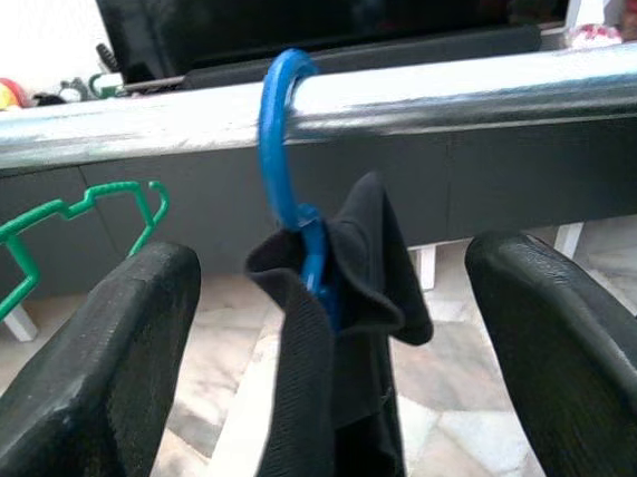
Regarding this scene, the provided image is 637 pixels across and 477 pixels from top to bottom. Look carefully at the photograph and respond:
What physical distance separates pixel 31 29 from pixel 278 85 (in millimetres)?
1276

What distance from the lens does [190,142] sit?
135 millimetres

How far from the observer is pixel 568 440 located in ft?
0.229

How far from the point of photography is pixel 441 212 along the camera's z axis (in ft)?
3.223

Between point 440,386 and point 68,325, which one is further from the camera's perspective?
point 440,386

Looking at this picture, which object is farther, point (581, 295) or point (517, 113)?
point (517, 113)

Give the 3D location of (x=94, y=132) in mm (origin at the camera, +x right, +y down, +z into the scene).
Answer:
(-71, -34, 140)

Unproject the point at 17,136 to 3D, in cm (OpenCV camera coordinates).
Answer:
(-9.9, -3.4, 14.5)

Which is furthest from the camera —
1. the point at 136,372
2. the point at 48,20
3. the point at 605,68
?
the point at 48,20

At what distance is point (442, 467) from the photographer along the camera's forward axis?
853mm

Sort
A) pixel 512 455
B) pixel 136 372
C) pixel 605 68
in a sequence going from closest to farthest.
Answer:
pixel 136 372 < pixel 605 68 < pixel 512 455

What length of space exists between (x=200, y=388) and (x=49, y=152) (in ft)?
3.281

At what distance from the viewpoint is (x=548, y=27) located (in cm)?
102.8

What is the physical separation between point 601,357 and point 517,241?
0.032 metres

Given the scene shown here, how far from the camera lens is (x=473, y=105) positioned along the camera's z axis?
120 millimetres

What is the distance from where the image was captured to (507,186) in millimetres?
949

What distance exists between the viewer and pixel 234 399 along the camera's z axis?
101.6cm

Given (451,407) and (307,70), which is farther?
(451,407)

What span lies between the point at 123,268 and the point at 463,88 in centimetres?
9.5

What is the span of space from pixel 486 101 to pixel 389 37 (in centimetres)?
99.9

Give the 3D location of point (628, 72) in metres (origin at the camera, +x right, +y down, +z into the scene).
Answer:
(0.078, -0.042, 0.113)

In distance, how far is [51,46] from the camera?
1096mm

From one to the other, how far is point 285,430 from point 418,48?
0.980m
